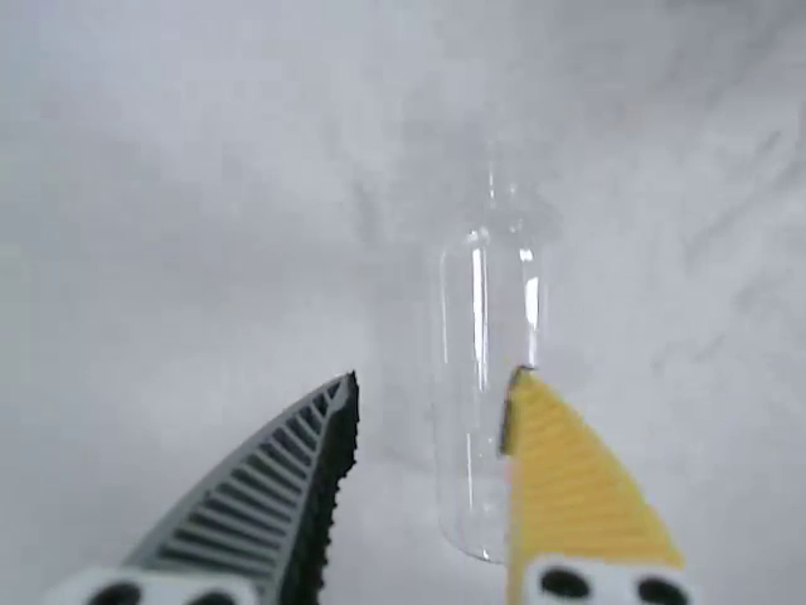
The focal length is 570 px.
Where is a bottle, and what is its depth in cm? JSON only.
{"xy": [485, 301], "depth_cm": 18.1}
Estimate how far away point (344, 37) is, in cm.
16.3
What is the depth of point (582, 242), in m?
0.174
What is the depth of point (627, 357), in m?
0.182
